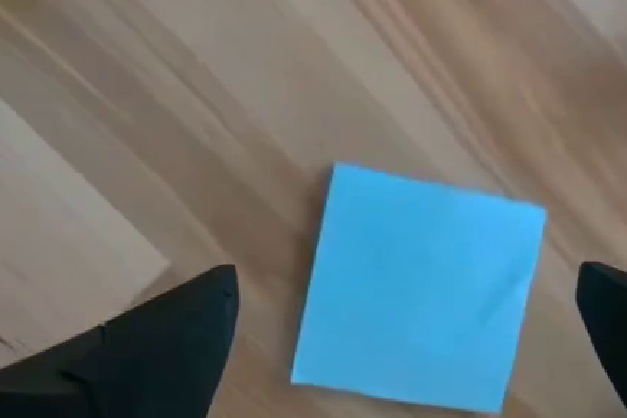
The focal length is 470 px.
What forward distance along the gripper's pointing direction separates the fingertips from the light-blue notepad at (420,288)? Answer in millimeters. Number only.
47
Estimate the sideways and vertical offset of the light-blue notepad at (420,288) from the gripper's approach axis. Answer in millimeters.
7 right; 30 down
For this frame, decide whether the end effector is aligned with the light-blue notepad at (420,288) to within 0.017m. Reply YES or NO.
NO.
